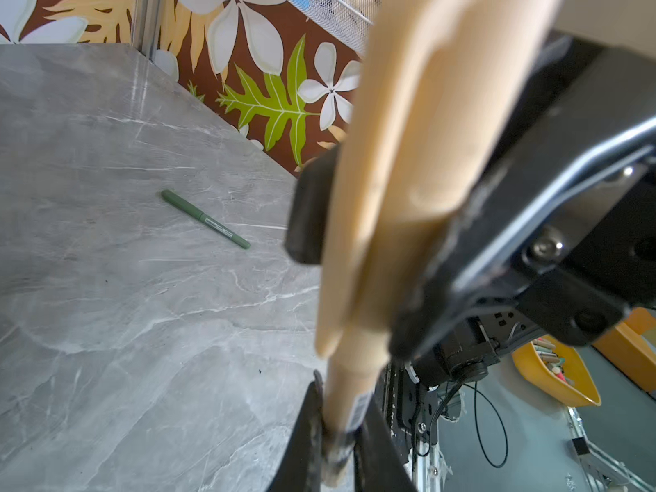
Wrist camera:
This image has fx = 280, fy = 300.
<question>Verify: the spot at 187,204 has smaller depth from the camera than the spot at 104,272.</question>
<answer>no</answer>
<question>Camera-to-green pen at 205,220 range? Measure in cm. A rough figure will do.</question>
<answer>41 cm</answer>
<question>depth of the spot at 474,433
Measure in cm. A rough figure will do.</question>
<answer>47 cm</answer>
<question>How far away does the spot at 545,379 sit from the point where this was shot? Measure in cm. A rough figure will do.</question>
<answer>62 cm</answer>
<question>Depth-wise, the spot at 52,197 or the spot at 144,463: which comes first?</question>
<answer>the spot at 144,463</answer>
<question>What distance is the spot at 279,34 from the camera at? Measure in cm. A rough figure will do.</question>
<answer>53 cm</answer>
